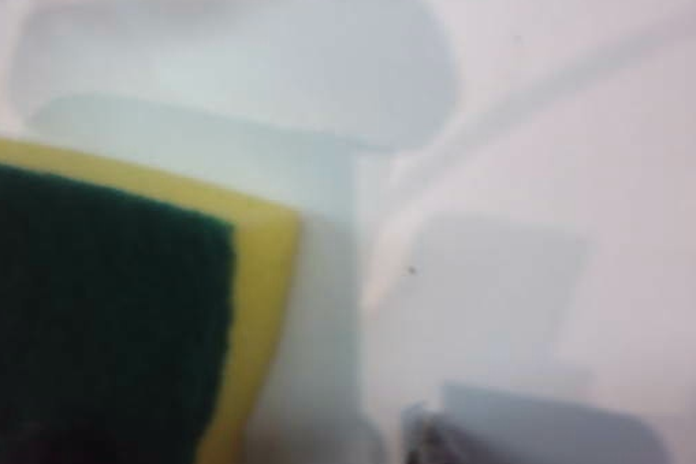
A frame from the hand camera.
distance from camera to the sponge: 90 mm.
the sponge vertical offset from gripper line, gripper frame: Up 18 mm.
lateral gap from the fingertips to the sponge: Left 23 mm.
